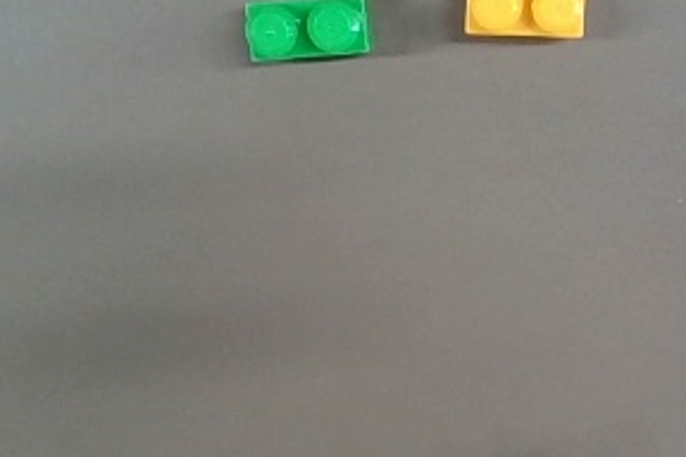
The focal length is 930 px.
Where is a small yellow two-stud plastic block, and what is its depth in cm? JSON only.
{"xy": [508, 5], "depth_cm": 47.6}
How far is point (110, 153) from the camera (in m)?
0.531
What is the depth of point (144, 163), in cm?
53.2
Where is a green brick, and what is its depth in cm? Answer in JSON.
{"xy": [308, 24], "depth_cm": 47.0}
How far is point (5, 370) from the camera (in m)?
0.554
